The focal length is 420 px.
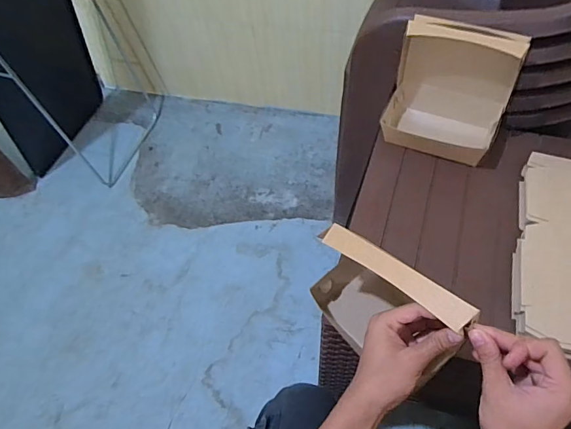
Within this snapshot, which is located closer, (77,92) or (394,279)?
(394,279)

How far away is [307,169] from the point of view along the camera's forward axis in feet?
5.149

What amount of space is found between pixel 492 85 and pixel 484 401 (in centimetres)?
52.1

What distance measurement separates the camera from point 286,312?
1217mm

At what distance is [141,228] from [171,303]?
0.321 metres

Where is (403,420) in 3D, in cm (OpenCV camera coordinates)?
(30.6, 53.5, 100.7)

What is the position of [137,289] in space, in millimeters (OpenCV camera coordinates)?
(-444, 236, 1320)

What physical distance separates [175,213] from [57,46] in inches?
25.79

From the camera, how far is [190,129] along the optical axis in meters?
1.769

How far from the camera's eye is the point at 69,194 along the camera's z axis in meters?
1.606

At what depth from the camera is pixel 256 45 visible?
157.1 cm

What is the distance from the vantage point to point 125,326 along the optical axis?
122.6cm

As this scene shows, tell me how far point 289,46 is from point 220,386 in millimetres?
1153

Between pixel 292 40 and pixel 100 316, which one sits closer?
pixel 100 316

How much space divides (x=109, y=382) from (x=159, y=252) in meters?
0.419

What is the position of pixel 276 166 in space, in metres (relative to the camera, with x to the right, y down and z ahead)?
(-0.025, -0.169, 1.588)

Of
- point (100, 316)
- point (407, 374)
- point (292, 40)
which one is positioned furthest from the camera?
point (292, 40)

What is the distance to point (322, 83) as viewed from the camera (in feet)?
5.318

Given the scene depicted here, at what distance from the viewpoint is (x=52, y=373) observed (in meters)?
1.202

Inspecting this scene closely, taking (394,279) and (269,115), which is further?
(269,115)

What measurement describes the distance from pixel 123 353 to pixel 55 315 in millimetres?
268

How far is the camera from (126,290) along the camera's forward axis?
1.322m

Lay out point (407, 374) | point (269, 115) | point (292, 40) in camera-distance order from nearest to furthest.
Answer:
point (407, 374) < point (292, 40) < point (269, 115)
